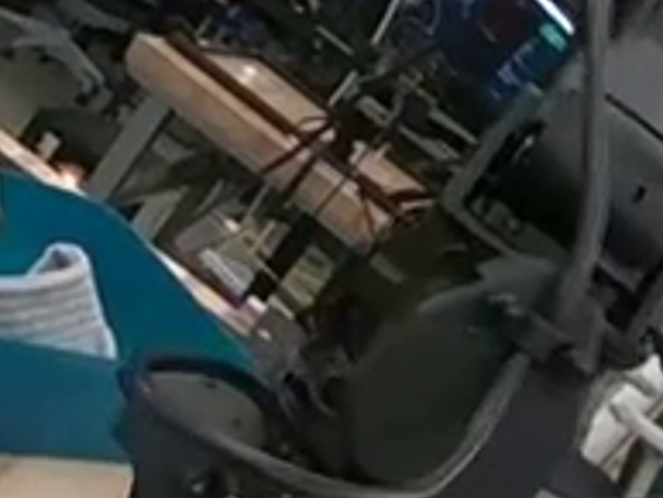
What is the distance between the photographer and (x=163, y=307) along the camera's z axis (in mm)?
686

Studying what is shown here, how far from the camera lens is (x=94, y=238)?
71.0 cm

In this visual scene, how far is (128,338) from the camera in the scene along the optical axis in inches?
27.24

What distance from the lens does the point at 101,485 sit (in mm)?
544
